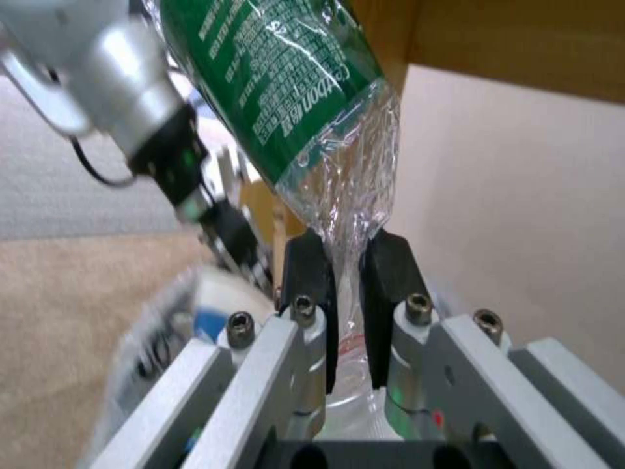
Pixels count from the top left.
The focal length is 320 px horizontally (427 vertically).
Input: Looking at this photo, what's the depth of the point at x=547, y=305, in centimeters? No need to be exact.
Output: 72
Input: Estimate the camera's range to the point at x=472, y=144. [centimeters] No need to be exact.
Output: 80
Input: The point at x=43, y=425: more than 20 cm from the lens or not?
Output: yep
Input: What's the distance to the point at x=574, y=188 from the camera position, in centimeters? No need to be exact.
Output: 67
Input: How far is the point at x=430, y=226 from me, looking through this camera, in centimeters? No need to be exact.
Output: 91
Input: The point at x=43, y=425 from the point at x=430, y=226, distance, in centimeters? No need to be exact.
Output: 89
